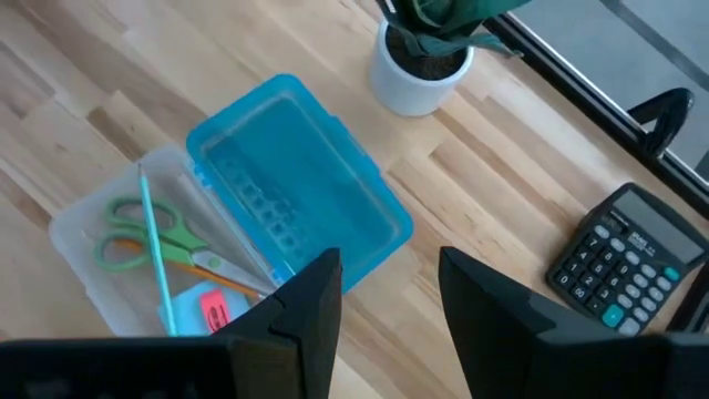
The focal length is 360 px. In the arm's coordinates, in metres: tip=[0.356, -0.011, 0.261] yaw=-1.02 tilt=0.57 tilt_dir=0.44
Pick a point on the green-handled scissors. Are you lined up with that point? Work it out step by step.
Green-handled scissors: pixel (140, 232)
Where the gripper would land: (353, 271)
Gap right in the image ≈ -0.216 m
Gap up in the image ≈ 0.039 m
Image right, in the arm's axes = (cos(yaw), sin(yaw)) = (cos(-1.02), sin(-1.02)) = (0.523, -0.852)
Image up, in the arm's axes = (-sin(yaw), cos(yaw)) = (0.852, 0.523)
Move = gap right * image right + gap up * image up = -0.216 * (0.523, -0.852) + 0.039 * (0.852, 0.523) = (-0.080, 0.204) m
New position = tip + move = (0.356, -0.011) + (-0.080, 0.204) = (0.276, 0.193) m
Distance to move = sqrt((-0.080)^2 + 0.204^2) = 0.219 m
Lined up (within 0.02 m)? 0.219 >= 0.02, so no
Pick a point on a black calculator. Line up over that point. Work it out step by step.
Black calculator: pixel (620, 261)
Where the gripper would land: (353, 271)
Gap right in the image ≈ 0.294 m
Gap up in the image ≈ 0.011 m
Image right, in the arm's axes = (cos(yaw), sin(yaw)) = (cos(-1.02), sin(-1.02)) = (0.523, -0.852)
Image up, in the arm's axes = (-sin(yaw), cos(yaw)) = (0.852, 0.523)
Move = gap right * image right + gap up * image up = 0.294 * (0.523, -0.852) + 0.011 * (0.852, 0.523) = (0.163, -0.245) m
New position = tip + move = (0.356, -0.011) + (0.163, -0.245) = (0.519, -0.256) m
Distance to move = sqrt(0.163^2 + (-0.245)^2) = 0.294 m
Lined up to begin with (within 0.02 m)? 0.294 >= 0.02, so no
